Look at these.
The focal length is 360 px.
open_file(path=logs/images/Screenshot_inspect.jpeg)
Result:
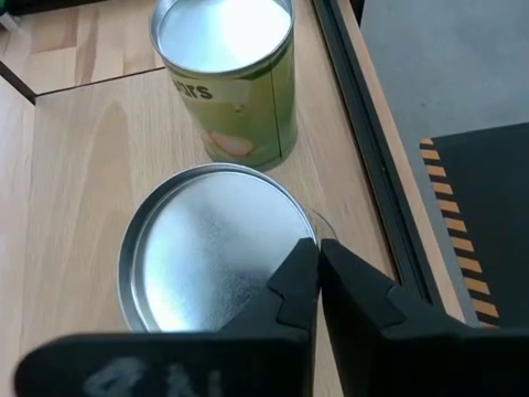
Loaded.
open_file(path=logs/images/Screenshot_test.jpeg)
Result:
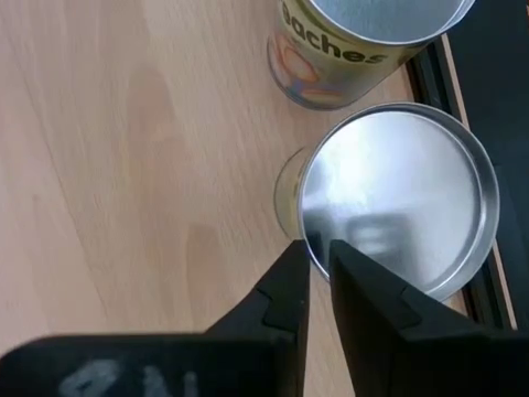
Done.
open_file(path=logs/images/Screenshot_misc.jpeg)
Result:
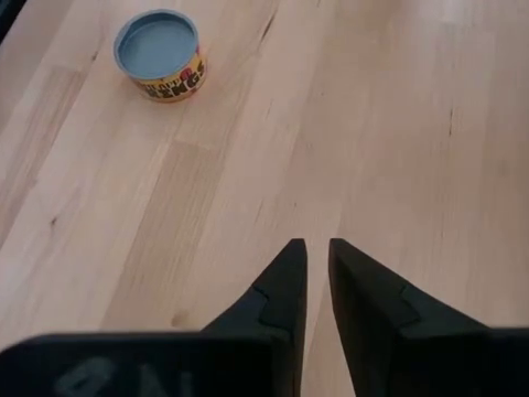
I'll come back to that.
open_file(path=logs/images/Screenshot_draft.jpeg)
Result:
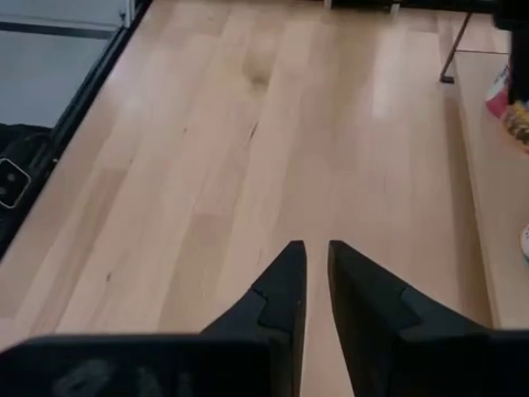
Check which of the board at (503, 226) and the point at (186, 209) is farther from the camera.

The point at (186, 209).

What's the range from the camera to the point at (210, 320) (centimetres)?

33.9 cm.

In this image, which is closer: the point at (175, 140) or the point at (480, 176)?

The point at (480, 176).

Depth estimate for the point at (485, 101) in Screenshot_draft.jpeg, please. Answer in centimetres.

39.1 cm.

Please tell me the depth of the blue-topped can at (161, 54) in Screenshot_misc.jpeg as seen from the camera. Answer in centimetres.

27.9 cm.

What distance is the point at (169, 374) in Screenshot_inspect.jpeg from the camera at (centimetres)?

3.5 cm.

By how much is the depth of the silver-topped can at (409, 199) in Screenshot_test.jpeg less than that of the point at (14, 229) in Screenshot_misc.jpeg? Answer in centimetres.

14.2 cm.

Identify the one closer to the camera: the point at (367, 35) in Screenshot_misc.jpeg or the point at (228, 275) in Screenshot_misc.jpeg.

The point at (228, 275) in Screenshot_misc.jpeg.

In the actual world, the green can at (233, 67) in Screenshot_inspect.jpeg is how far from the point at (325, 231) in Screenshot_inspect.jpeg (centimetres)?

11.7 cm.

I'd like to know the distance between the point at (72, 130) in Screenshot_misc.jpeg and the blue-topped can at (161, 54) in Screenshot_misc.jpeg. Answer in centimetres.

9.5 cm.

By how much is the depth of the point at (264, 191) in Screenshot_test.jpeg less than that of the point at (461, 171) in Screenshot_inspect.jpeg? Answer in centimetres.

81.5 cm.

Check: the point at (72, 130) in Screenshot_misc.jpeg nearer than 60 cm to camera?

Yes.

